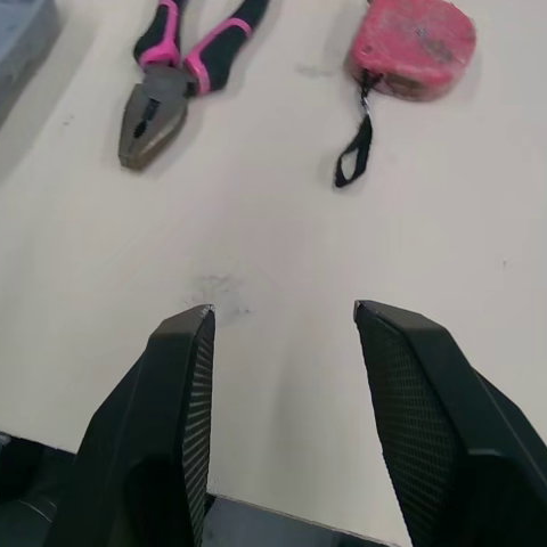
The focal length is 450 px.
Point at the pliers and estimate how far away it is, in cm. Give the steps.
Position in the image: (174, 80)
Edge pixels: (134, 49), (212, 92)
Span in pixels = √((212 - 134)² + (92 - 49)²) = 89 px
True span ≈ 4.6 cm
Distance from the camera = focal length × true span / span in pixels = 450 × 4.6 / 89 = 23.3 cm
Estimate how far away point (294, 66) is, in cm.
24.6
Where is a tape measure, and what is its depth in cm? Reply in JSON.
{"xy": [413, 45], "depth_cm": 23.2}
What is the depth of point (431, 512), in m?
0.066
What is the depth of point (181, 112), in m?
0.214
